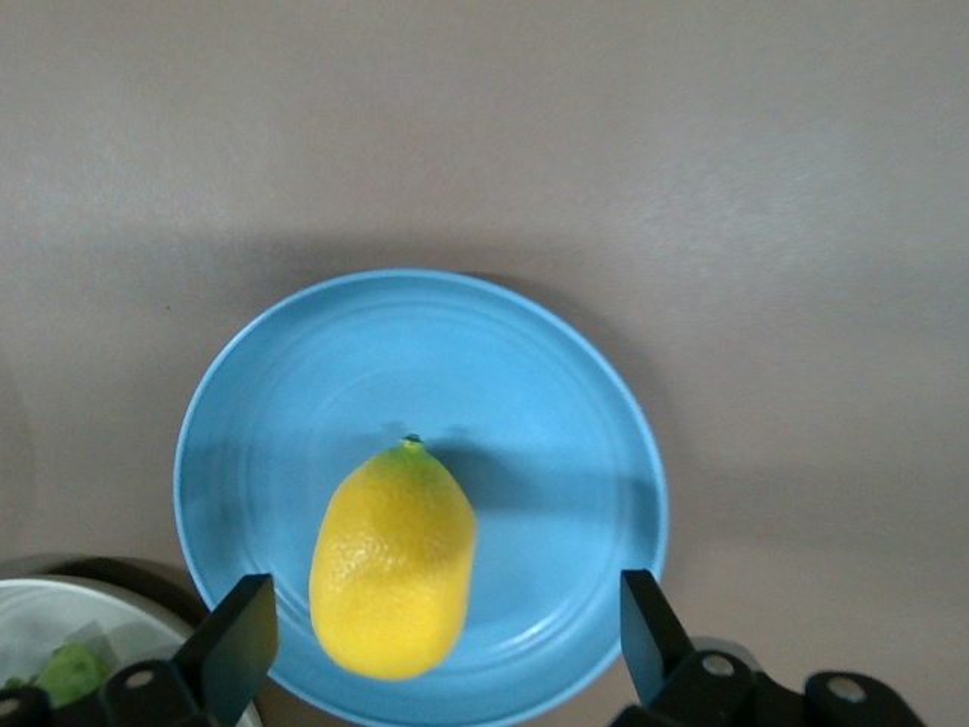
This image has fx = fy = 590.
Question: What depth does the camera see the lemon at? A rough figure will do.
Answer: Close to 199 millimetres.

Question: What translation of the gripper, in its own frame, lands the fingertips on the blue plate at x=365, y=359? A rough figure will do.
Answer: About 39 millimetres to the left, 53 millimetres up and 84 millimetres forward.

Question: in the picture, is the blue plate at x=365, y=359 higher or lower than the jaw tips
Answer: In the picture, the blue plate at x=365, y=359 appears higher than the jaw tips.

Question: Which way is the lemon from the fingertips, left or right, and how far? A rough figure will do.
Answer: About 20 millimetres to the left.

